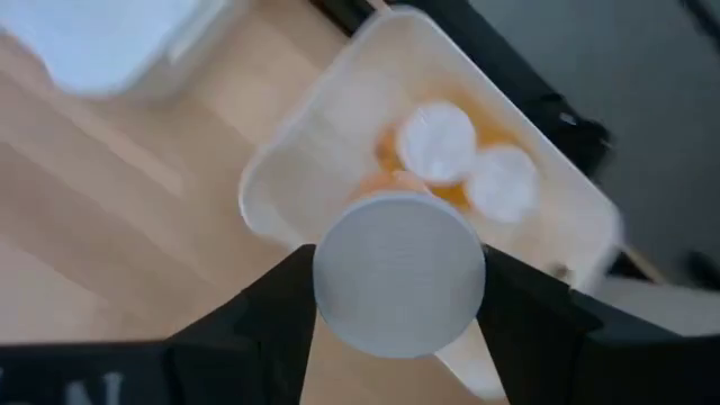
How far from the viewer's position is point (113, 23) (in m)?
0.169

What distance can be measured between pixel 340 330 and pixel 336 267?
18 mm

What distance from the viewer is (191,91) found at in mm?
241

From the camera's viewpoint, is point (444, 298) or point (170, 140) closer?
point (444, 298)

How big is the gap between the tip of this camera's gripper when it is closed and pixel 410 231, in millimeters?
20

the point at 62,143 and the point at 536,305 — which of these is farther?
the point at 62,143

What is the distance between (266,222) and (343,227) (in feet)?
0.585

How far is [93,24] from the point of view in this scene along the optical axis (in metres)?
0.168

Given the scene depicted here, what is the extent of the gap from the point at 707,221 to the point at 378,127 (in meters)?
1.315

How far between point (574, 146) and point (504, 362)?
0.778 feet

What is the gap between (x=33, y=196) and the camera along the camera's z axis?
8.96 inches

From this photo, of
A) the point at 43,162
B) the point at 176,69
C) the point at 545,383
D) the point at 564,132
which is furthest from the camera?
the point at 564,132

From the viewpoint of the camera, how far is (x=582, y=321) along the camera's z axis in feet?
0.202

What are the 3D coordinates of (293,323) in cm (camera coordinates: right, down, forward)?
(-1.4, 2.6, 8.0)

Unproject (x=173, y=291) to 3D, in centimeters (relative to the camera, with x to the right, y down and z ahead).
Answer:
(-12.8, 6.1, 25.0)

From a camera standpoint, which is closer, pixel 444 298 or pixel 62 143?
pixel 444 298

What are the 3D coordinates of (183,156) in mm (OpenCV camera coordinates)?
(-117, -31, 244)

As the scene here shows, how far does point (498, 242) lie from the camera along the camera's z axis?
0.780ft

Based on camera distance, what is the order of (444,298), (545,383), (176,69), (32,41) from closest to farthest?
(545,383), (444,298), (32,41), (176,69)

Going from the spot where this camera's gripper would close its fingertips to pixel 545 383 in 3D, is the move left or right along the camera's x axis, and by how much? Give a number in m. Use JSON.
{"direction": "right", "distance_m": 0.024}

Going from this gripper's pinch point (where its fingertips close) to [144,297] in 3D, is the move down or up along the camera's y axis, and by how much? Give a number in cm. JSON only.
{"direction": "down", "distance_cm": 4.5}

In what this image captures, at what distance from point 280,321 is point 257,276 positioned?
0.656 feet

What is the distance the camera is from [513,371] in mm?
79

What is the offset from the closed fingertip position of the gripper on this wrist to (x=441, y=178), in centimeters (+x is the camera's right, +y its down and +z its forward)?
(3.6, -3.3, 9.9)

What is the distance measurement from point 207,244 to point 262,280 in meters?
0.191

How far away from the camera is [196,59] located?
218 mm

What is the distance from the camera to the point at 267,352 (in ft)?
0.216
